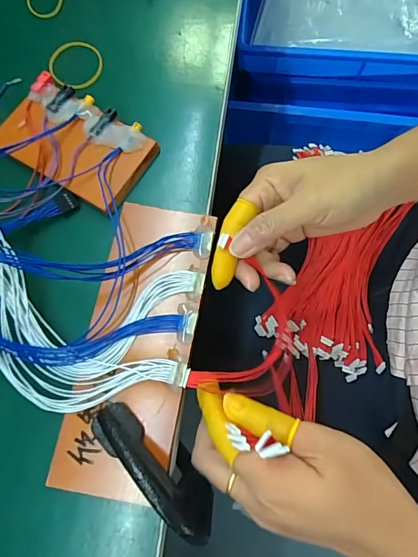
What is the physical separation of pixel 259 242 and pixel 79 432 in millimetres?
175

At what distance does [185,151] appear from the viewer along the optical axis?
33.1 centimetres

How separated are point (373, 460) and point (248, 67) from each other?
0.65 m

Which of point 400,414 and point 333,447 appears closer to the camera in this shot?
point 333,447

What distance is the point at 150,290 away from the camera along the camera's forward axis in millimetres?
293

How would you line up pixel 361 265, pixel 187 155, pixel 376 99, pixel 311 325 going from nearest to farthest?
pixel 187 155 < pixel 311 325 < pixel 361 265 < pixel 376 99

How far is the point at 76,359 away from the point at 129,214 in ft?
0.37

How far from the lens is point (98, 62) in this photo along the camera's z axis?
0.36 m

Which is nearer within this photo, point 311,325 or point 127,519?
point 127,519

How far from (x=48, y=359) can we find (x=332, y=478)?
0.20 meters

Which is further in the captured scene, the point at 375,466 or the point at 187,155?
the point at 187,155

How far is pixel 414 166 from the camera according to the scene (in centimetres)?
28.6

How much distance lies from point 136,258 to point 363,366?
0.24 m

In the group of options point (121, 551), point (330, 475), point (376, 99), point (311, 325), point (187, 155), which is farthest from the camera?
point (376, 99)

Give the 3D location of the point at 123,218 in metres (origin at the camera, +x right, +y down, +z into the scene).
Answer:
(-0.066, -0.047, 0.319)

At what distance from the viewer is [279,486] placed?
0.768 ft

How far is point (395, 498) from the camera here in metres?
0.24

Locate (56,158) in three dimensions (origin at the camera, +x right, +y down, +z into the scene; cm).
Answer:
(-12.3, -9.8, 33.0)

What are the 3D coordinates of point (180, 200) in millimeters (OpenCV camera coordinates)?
(-22, -63, 321)

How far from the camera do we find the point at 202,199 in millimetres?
320

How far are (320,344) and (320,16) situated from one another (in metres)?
0.59

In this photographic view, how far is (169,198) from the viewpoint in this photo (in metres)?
0.32

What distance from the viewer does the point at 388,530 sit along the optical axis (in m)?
0.23
